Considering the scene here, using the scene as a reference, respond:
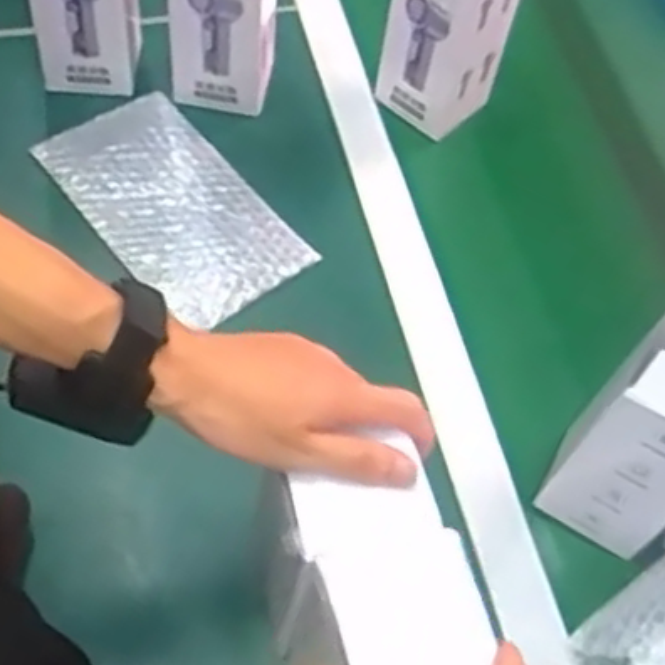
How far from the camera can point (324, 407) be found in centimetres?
50.1

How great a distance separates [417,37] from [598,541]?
15.99 inches

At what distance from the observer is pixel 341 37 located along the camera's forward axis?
3.093 feet

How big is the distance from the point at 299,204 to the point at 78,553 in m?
0.319

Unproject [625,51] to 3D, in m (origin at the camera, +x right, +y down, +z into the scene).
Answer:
(0.274, -0.264, 0.974)

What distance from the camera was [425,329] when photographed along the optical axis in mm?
763

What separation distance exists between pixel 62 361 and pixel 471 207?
0.490 metres

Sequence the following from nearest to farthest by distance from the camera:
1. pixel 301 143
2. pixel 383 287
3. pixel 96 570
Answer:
pixel 96 570 < pixel 383 287 < pixel 301 143

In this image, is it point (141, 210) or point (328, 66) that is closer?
point (141, 210)

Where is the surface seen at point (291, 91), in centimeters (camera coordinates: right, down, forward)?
(-3.7, -21.3, 91.3)

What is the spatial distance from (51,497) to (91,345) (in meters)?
0.306

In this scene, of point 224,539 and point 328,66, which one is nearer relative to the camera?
point 224,539

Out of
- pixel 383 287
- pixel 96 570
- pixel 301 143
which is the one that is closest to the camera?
pixel 96 570

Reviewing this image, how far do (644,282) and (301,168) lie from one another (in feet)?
0.948

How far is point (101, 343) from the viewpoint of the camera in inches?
17.83

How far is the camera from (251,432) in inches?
19.17

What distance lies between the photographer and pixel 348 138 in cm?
86.4

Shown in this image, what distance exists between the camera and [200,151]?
0.828m

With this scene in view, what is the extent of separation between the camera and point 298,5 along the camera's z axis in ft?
3.144

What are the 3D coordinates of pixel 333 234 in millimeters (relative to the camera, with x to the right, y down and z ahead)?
(0, -77, 812)

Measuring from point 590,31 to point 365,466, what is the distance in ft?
2.118

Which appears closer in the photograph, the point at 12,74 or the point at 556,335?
the point at 556,335

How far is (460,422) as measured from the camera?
2.369 ft
